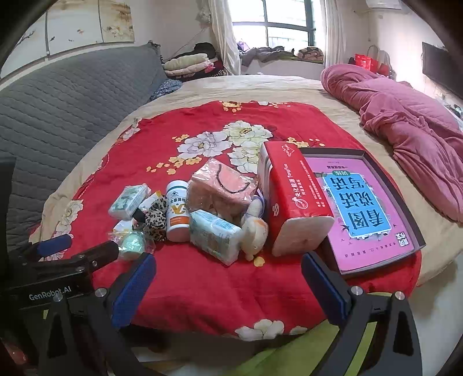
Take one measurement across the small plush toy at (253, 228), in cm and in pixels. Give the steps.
Actual size: about 3.4 cm
Opposite edges: (241, 228), (268, 228)
Size in the image = 268 - 241 = 27 px
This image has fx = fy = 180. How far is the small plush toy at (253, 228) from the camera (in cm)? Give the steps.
Depth = focal length * actual size / size in the image = 180 * 3.4 / 27 = 22.7 cm
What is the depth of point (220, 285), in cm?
21.6
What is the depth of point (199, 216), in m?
0.242
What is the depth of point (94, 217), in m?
0.327
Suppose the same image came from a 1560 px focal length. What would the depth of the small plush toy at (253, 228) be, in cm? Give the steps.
Depth = focal length * actual size / size in the image = 1560 * 3.4 / 27 = 196.4 cm
